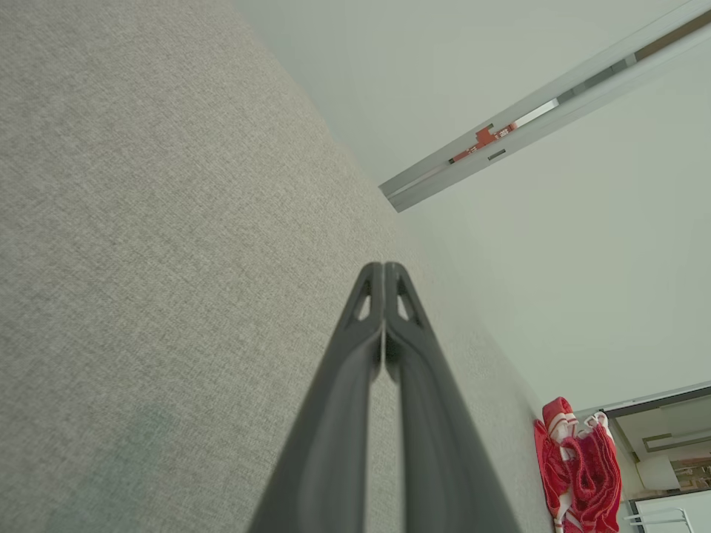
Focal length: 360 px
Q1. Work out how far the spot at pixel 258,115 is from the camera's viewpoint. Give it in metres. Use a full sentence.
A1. By my estimate, the spot at pixel 258,115 is 0.294 m from the camera.

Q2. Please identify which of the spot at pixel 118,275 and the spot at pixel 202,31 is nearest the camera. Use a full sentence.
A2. Of the spot at pixel 118,275 and the spot at pixel 202,31, the one in front from the camera's view is the spot at pixel 118,275.

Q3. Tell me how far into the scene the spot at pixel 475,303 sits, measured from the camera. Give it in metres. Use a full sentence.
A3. The spot at pixel 475,303 appears at a camera distance of 0.933 m.

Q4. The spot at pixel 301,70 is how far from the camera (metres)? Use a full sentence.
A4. Seen from the camera, the spot at pixel 301,70 lies at a depth of 0.660 m.

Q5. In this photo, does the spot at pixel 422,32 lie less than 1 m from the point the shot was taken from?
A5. yep

